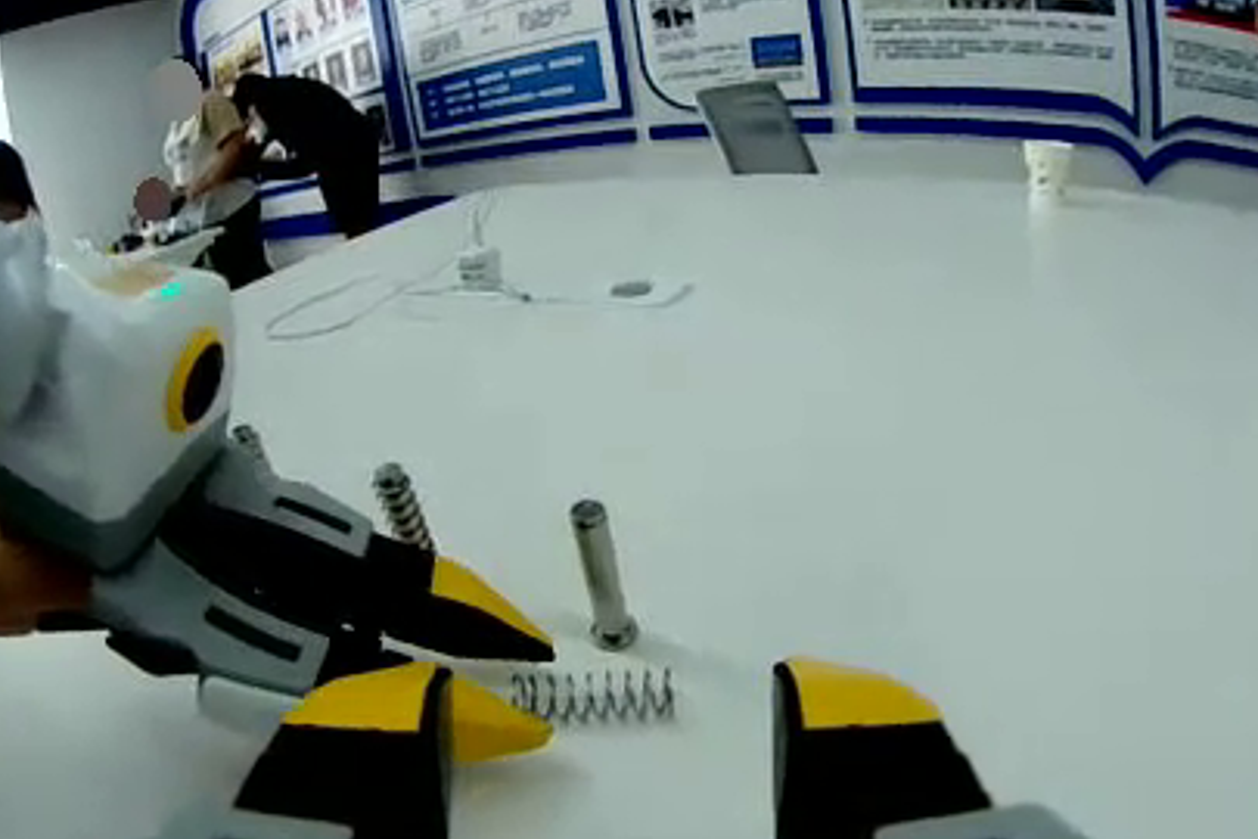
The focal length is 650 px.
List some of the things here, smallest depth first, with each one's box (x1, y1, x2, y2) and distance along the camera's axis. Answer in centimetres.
- metal spring: [509, 668, 677, 724], 18.5 cm
- metal bolt: [572, 500, 640, 653], 21.1 cm
- metal spring: [373, 463, 435, 553], 23.4 cm
- white paper cup: [1022, 140, 1075, 199], 65.9 cm
- gray mesh chair: [699, 81, 817, 174], 138.6 cm

